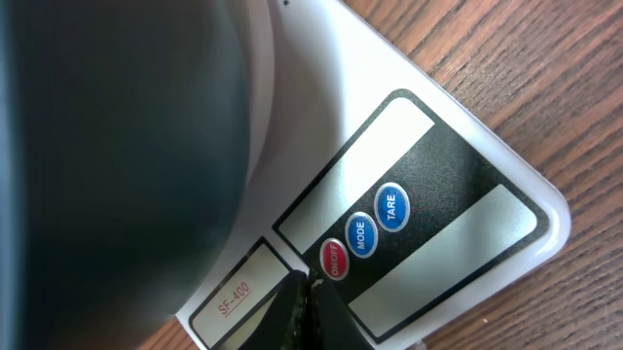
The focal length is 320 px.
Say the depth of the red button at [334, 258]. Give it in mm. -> 110 mm
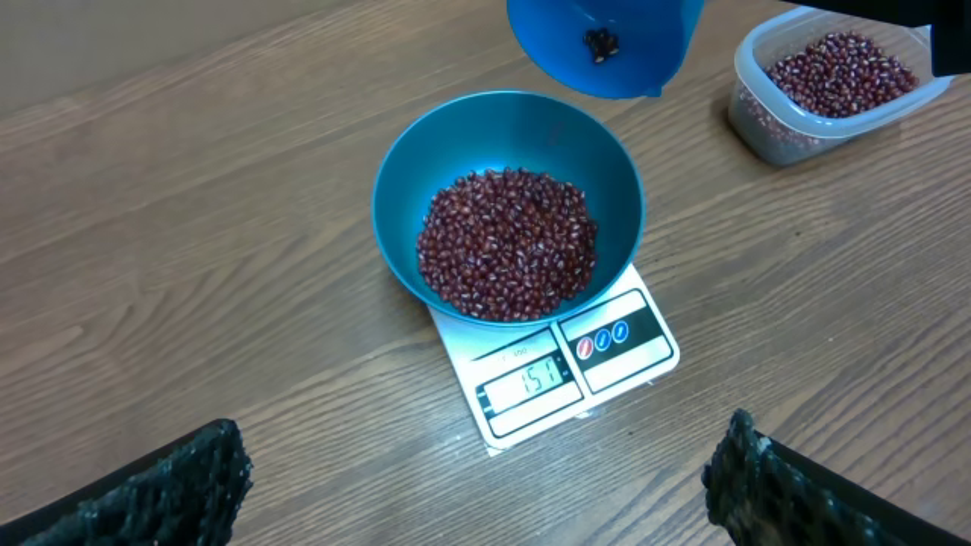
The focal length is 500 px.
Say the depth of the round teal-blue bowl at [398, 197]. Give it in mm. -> 333 mm
